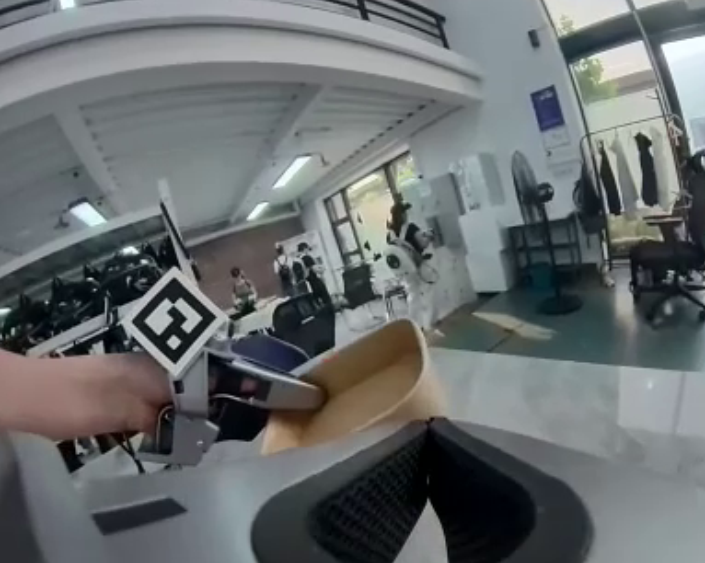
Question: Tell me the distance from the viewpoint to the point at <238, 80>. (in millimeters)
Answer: approximately 1725 mm

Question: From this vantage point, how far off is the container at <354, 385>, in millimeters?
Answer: approximately 278 mm

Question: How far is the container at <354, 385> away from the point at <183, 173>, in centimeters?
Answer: approximately 418.7 cm

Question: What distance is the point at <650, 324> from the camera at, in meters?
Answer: approximately 1.236 m

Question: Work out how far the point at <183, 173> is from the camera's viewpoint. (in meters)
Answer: approximately 3.462 m

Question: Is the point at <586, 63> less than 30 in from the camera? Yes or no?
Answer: no

